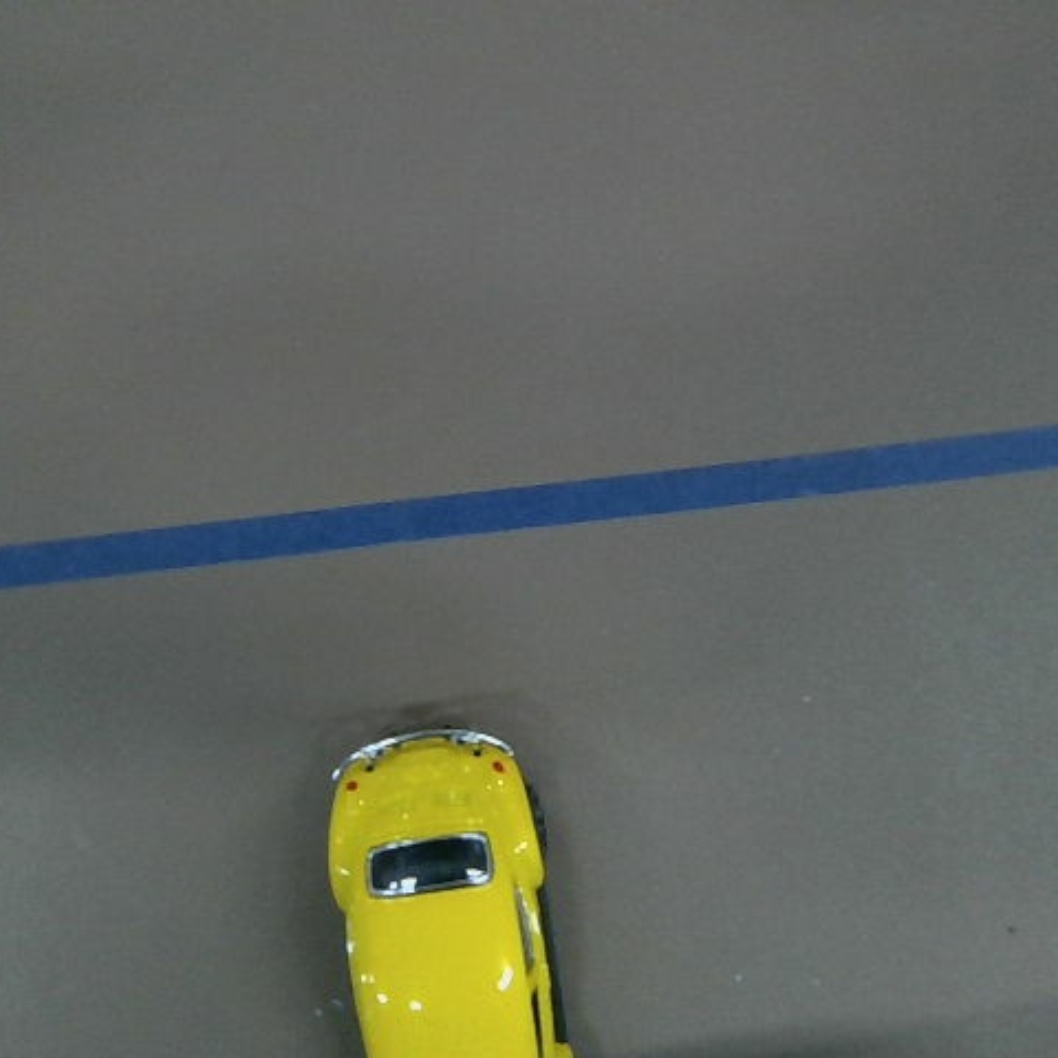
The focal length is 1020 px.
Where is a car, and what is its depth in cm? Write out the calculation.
Location: (433, 929)
Edge pixels: (345, 916), (544, 887)
Size in the image = √((544 − 345)² + (916 − 887)²) = 201 px
Actual size ≈ 4.2 cm
Depth = focal length × actual size / size in the image = 1020 × 4.2 / 201 = 21.3 cm
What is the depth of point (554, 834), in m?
0.24
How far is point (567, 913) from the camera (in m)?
0.24
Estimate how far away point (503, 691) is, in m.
0.24
